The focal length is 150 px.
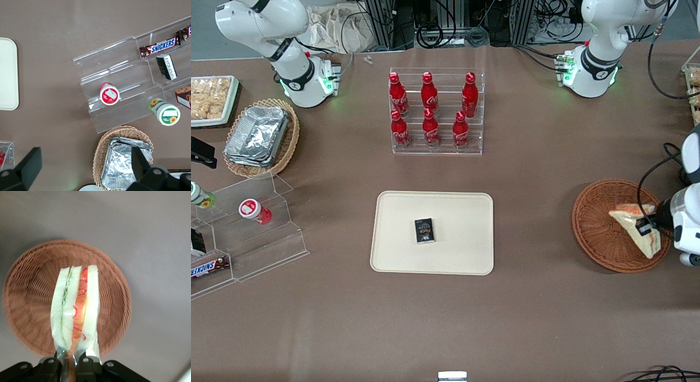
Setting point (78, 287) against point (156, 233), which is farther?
point (156, 233)

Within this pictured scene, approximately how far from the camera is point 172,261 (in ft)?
1.210

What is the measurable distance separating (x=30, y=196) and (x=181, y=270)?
1.287 ft

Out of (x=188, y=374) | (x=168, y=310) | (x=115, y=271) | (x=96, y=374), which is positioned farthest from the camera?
(x=188, y=374)

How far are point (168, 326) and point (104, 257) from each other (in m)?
0.249

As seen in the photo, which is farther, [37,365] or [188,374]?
[188,374]

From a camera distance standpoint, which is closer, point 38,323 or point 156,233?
point 156,233

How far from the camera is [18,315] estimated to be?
1.231 feet

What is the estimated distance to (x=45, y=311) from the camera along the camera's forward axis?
0.392 m

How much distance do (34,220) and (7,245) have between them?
92mm

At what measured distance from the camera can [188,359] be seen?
1.391 feet

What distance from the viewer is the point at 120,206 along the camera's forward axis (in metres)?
0.347

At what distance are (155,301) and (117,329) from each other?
123 millimetres

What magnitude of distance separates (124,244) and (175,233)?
11.7 cm

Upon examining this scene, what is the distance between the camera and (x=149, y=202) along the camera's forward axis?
343 mm

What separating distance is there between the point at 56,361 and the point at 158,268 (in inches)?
13.09

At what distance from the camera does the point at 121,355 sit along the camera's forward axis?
428mm

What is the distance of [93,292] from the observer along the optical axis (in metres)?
0.152

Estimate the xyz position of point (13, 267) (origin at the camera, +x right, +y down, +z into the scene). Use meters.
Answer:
(-0.179, -0.042, 0.334)

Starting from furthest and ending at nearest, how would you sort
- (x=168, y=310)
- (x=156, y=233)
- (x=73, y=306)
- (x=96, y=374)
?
(x=168, y=310)
(x=156, y=233)
(x=73, y=306)
(x=96, y=374)

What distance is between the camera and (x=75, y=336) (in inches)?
5.07

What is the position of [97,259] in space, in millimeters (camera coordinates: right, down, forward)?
(5, -59, 334)

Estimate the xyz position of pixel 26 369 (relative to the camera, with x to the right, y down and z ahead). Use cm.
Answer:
(-4.6, 5.5, 10.1)
